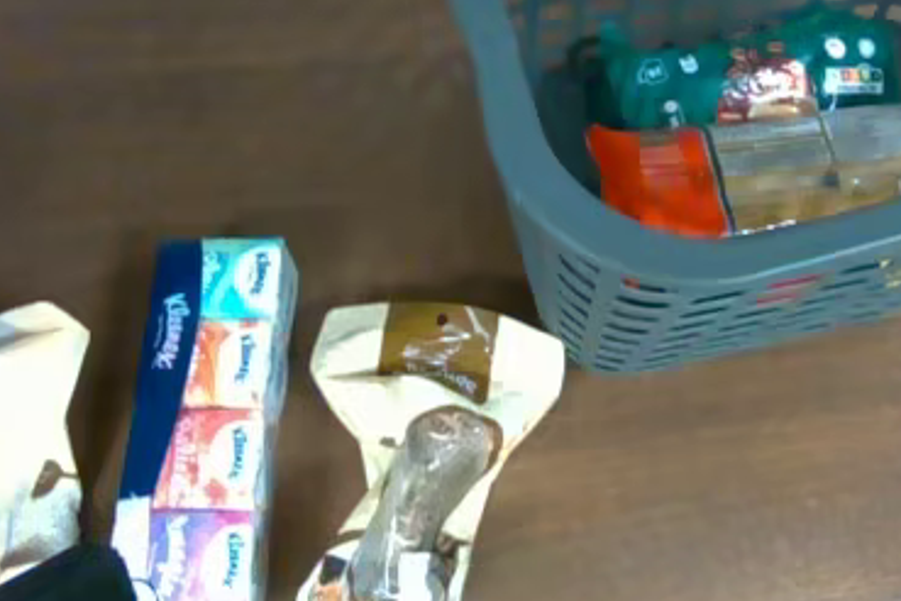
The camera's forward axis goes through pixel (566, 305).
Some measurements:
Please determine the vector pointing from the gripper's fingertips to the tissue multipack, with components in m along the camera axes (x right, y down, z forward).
(-0.189, 0.058, 0.327)

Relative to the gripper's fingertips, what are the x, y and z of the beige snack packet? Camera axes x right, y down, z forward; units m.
(-0.082, 0.062, 0.352)

